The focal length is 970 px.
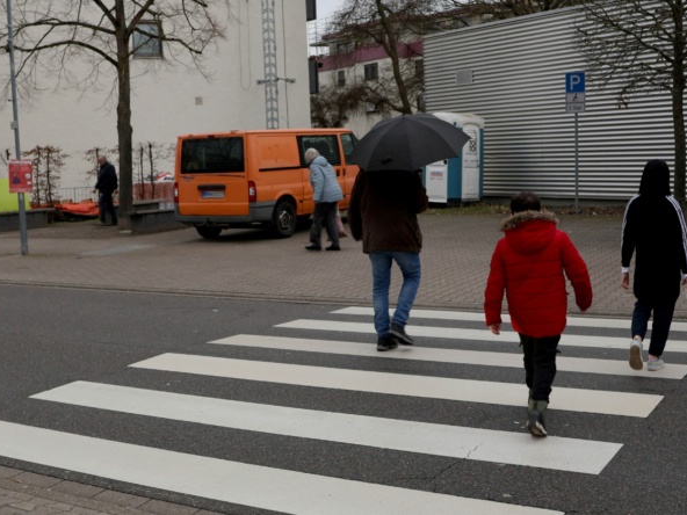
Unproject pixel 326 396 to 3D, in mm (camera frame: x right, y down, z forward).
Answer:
(-120, 987, 6874)

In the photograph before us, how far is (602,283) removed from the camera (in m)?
11.9

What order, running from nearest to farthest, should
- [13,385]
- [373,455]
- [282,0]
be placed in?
[373,455]
[13,385]
[282,0]

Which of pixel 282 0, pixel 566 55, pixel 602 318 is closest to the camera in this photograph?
pixel 602 318

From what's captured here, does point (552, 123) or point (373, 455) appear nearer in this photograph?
point (373, 455)

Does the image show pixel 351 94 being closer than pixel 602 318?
No

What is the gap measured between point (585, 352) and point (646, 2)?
9.91 metres

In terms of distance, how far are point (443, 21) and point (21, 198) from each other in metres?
28.7

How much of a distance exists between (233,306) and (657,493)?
7265 millimetres

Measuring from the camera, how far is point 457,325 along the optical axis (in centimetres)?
967

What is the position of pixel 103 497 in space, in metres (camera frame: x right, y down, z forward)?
(-1.24, 1.24, 4.97)

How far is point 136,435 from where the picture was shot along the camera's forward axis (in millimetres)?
6048

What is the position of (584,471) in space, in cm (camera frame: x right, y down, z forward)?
(126, 112, 509)

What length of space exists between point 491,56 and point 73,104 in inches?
610

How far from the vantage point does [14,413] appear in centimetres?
666

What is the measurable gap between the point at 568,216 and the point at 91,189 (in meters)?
18.1

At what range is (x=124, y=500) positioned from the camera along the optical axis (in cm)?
491

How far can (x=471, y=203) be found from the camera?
24800mm

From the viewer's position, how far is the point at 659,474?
16.3 ft

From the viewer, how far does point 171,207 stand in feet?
76.8

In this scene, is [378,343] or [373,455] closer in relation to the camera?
[373,455]

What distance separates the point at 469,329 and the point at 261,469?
14.4 ft

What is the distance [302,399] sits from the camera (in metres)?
6.80
